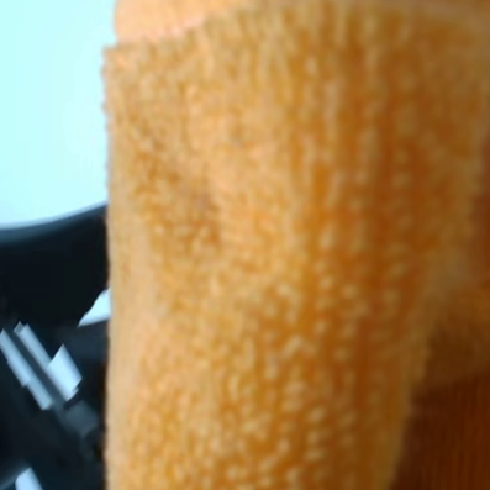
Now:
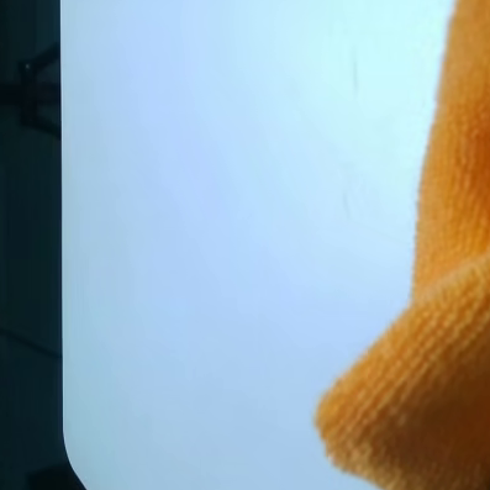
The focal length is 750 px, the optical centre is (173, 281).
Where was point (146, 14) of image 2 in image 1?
[14, 202]
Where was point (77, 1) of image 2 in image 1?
out of view
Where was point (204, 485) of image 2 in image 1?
out of view
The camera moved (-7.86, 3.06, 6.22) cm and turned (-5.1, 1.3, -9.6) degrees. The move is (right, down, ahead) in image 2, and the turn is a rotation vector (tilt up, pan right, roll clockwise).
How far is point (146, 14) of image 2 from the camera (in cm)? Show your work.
Match in image 1: (14, 202)
Lens distortion: small
Without the rotation = (14, 202) rotated by (5.1, -1.3, 9.6) degrees = (15, 106)
Parallax in x = 15 - 146 = -131 px
Pixels from centre = 15 - 173 = -158 px
Depth = (focal length · move right - pixels from centre · move ahead) / parallax = (750 · (-7.86) - (-158) · 6.22) / (-131) = (-5895 - (-982.76)) / (-131) = -4912.24 / (-131) = 37.5 cm
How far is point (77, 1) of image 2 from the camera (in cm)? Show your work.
Match in image 1: out of view, so can't triangulate
Depth by eye ≈ 44.8 cm
